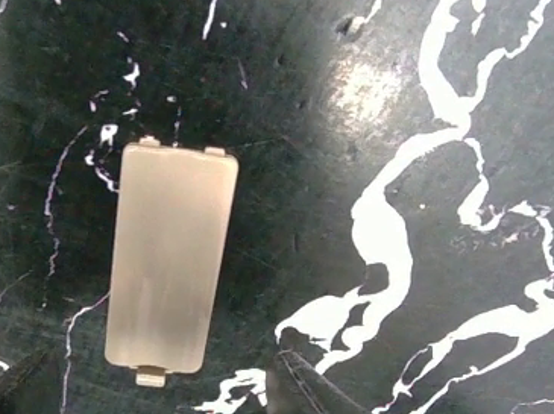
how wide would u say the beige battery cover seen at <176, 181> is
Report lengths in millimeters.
To fit around the beige battery cover seen at <176, 181>, the fingers should spread 24 millimeters.

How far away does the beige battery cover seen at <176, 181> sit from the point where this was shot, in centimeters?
From where the picture was taken, the beige battery cover seen at <176, 181> is about 13.5 centimeters away.

